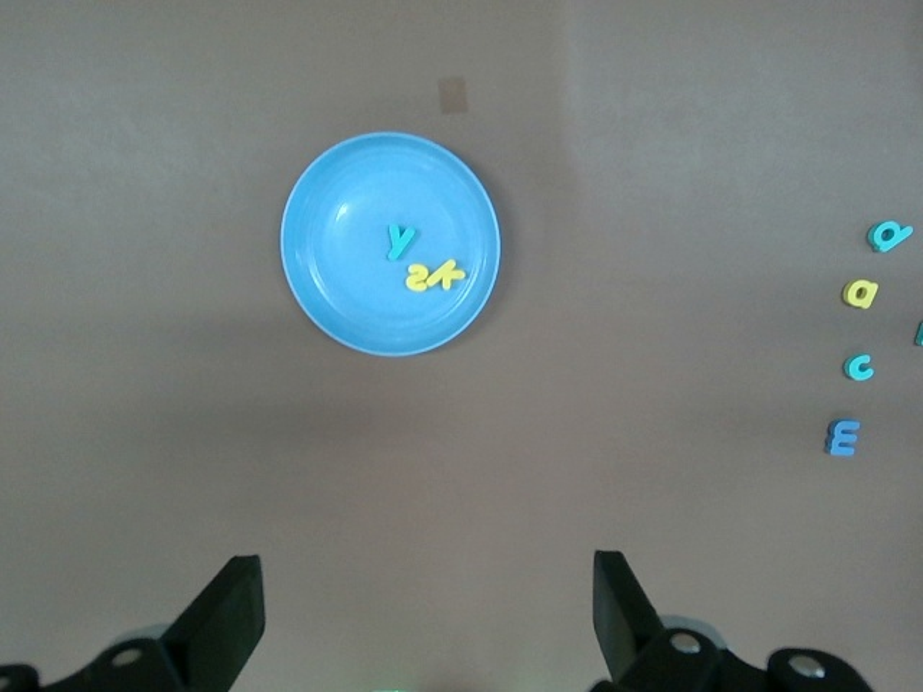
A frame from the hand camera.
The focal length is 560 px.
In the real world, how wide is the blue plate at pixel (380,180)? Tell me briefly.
196 mm wide.
